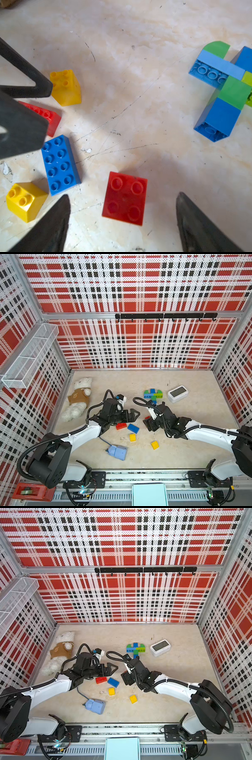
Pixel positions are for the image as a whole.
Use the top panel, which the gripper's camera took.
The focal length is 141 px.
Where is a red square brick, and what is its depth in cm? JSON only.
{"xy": [124, 197], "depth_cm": 10.9}
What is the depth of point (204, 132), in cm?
19.5
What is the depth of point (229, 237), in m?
0.161
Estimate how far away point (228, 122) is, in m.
0.171
